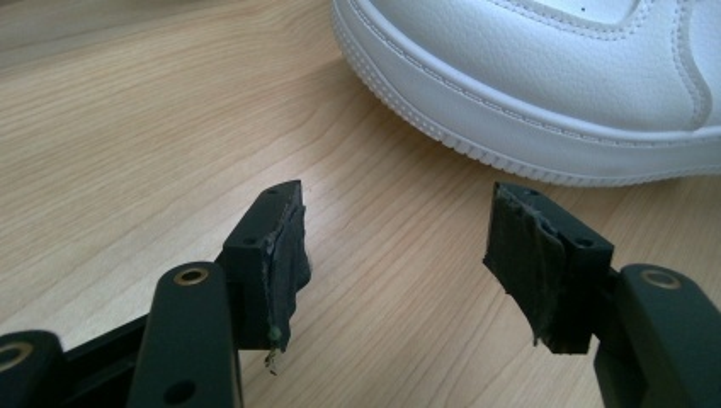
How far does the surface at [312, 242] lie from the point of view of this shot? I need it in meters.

The depth is 0.145 m.

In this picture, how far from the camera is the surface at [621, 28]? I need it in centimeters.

Its depth is about 12.4 cm.

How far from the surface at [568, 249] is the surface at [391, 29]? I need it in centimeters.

Roughly 10.0 cm.

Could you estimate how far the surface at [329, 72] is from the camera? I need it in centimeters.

18.5 cm from the camera.

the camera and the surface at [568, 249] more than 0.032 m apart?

yep

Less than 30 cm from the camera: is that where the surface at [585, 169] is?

yep

